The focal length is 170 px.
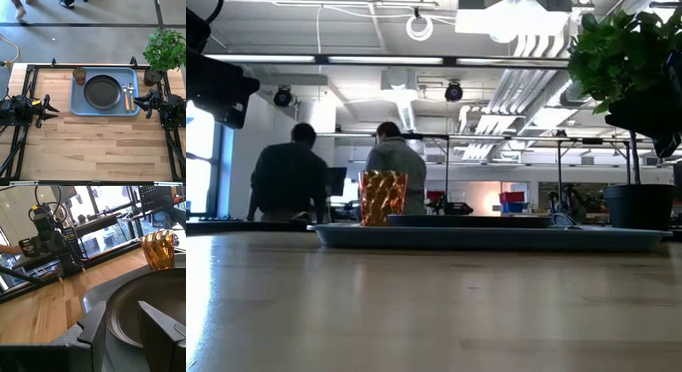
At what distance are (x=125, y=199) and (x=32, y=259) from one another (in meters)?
2.97

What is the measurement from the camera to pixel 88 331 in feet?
0.21

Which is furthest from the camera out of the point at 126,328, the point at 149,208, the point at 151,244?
the point at 149,208

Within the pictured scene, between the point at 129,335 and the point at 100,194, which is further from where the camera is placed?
the point at 100,194

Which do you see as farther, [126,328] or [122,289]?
[122,289]

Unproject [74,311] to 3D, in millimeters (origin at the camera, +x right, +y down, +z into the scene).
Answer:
(-51, 90, 470)

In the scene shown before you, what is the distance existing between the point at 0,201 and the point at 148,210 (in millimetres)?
2456

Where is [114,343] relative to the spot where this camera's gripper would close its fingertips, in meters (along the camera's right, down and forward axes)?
(0.022, 0.102, 0.202)

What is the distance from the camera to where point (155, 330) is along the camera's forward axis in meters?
0.07

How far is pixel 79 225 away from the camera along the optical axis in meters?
1.15

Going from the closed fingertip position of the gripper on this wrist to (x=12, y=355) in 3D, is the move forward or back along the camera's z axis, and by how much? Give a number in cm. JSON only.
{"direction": "back", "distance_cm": 7.2}

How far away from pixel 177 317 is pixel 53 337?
275 mm

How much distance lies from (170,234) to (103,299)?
0.25 meters

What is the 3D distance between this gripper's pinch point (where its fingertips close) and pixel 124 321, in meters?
0.24

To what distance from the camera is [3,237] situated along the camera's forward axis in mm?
3344

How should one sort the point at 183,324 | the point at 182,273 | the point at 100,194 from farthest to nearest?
the point at 100,194, the point at 182,273, the point at 183,324

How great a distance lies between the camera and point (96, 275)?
657mm

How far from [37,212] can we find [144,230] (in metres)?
2.87

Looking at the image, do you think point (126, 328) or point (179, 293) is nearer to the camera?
point (126, 328)

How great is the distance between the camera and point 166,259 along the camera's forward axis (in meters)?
0.45

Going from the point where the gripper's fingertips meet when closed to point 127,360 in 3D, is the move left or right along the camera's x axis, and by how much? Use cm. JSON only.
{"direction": "right", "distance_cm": 3.7}

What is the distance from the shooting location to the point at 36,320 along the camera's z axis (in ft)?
1.66

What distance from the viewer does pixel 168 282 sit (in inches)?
15.85

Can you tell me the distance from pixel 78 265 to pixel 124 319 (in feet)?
1.51

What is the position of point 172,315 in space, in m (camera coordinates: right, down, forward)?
(0.152, 0.070, 0.305)

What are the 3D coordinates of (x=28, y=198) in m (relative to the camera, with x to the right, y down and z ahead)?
(-1.105, -1.380, 2.962)

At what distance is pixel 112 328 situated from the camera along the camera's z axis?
12.29 inches
